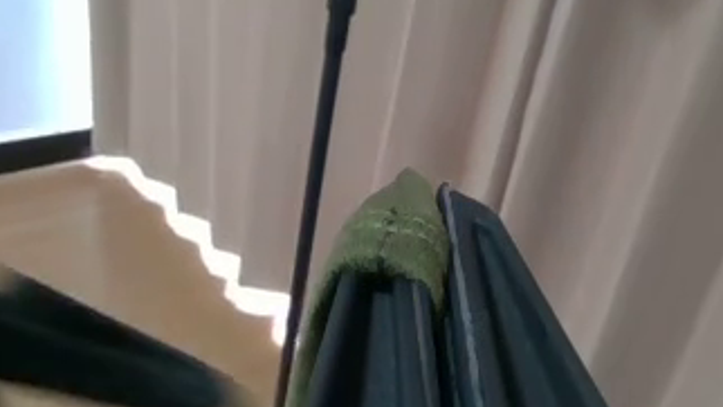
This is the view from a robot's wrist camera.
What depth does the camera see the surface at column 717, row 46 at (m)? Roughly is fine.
0.7 meters
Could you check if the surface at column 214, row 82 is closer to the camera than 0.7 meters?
no
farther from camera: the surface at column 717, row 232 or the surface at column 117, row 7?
the surface at column 117, row 7
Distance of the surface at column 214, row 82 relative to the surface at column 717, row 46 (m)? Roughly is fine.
0.9 meters
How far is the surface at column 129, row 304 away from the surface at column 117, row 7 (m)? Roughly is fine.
0.6 meters
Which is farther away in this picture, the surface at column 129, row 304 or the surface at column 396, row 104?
the surface at column 129, row 304
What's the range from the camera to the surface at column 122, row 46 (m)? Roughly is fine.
1.5 meters
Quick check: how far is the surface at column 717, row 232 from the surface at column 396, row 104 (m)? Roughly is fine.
0.5 meters
